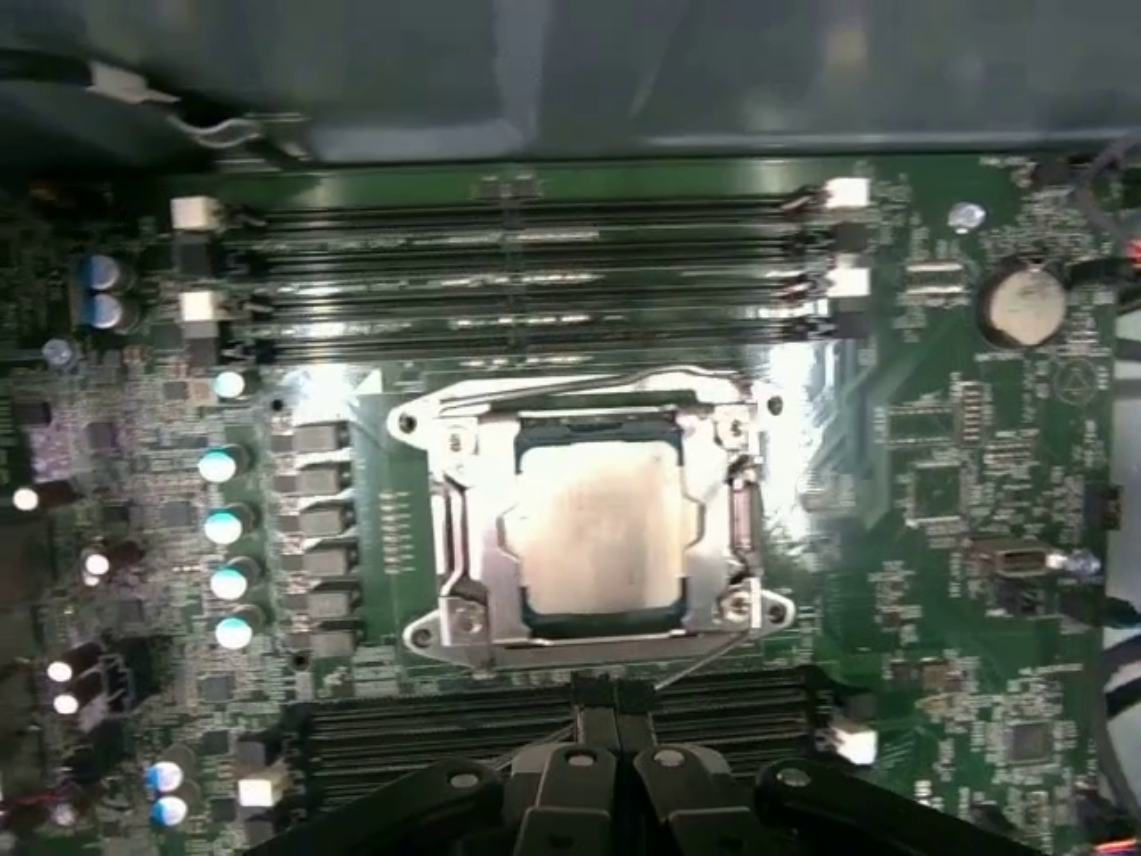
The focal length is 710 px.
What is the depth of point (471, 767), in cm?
10.9
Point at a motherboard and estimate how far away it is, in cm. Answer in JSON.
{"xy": [382, 453], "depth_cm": 18.0}
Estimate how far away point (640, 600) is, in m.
0.18
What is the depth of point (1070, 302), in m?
0.19
